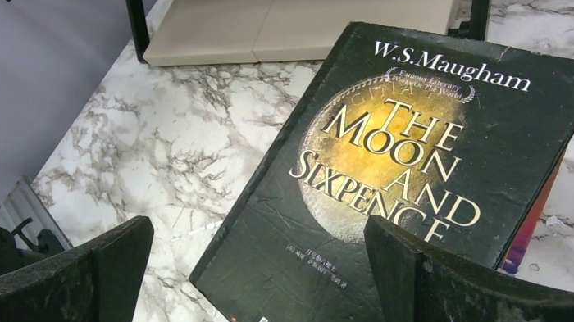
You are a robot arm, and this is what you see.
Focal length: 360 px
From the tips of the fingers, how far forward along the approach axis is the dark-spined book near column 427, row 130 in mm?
66 mm

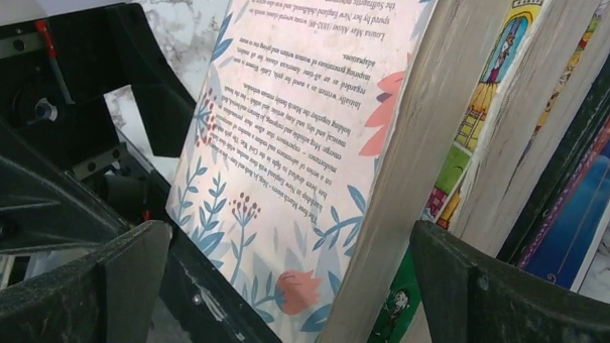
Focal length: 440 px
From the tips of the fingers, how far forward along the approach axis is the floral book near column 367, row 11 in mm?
48 mm

